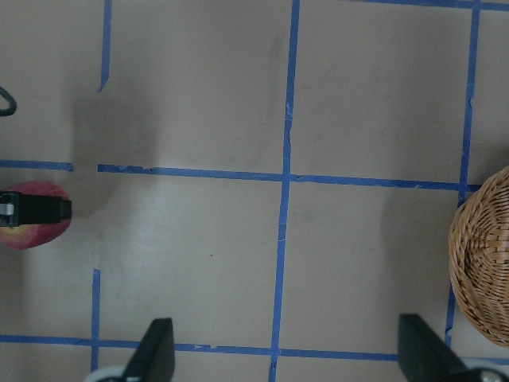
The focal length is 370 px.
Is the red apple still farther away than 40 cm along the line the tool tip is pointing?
no
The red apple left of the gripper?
yes
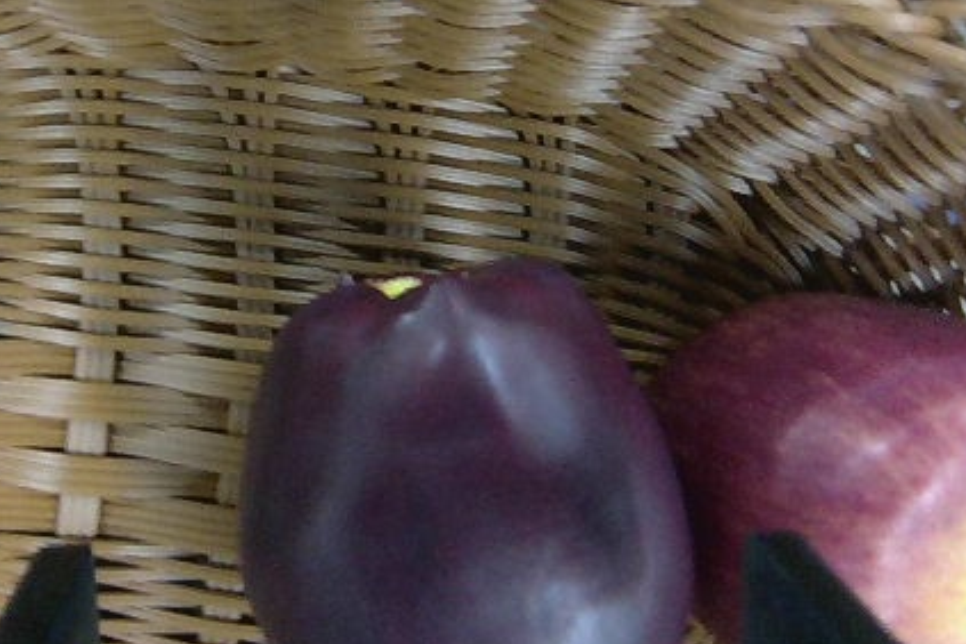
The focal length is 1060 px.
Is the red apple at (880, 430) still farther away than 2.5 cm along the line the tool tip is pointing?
no
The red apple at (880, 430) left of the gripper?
no
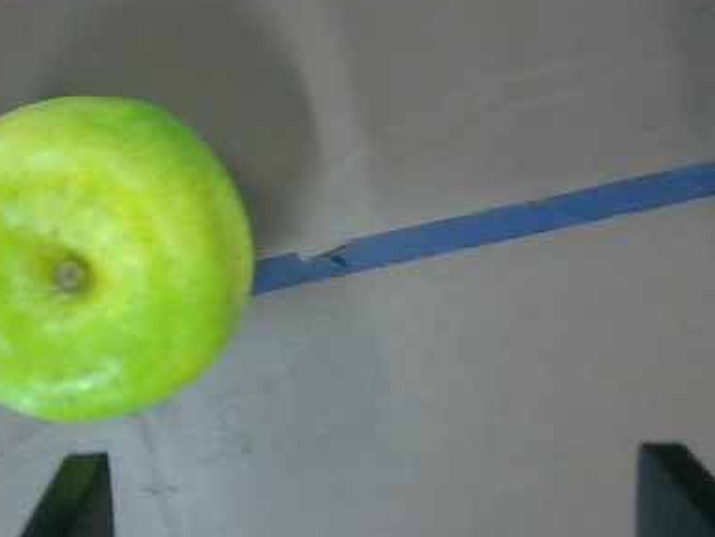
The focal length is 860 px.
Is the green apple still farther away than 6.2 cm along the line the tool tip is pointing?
no
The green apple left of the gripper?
yes
